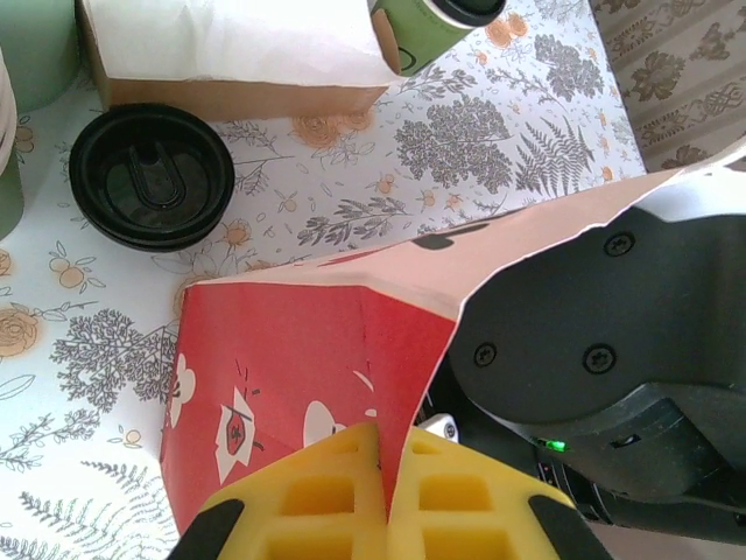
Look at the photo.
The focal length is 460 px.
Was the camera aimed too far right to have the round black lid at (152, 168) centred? yes
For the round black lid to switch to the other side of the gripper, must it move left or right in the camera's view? right
